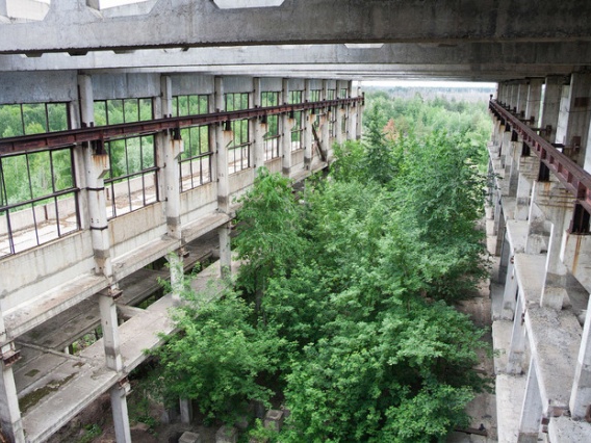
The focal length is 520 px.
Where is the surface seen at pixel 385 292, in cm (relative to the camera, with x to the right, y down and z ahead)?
(242, 192, 1414)

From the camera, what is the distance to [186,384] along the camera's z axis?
14941 mm

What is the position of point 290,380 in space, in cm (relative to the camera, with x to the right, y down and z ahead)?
(-13, 418, 1376)

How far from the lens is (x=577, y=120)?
39.3ft

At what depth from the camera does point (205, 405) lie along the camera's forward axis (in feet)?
48.9

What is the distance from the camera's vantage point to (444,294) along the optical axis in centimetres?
1814

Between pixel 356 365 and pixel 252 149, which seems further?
pixel 252 149

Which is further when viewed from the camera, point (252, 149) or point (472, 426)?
point (252, 149)

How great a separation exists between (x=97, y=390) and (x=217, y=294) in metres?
5.12

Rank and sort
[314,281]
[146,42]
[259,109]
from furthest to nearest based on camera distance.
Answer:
[259,109], [314,281], [146,42]

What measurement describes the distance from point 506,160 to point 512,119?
622cm

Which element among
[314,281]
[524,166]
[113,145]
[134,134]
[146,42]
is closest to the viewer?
[146,42]

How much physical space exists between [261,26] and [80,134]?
321 inches

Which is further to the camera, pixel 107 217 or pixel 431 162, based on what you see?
pixel 431 162

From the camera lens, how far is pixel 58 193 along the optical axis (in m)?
12.5

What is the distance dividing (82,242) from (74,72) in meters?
4.99

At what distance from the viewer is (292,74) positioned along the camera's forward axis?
882 inches

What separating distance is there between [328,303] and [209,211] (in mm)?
6217

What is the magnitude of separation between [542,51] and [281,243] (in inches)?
411

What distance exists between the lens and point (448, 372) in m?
14.6

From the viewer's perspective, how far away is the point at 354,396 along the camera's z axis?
44.2 feet

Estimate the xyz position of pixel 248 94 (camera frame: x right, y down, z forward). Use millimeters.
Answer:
(-2343, -6298, 25741)

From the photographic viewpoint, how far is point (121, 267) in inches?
576
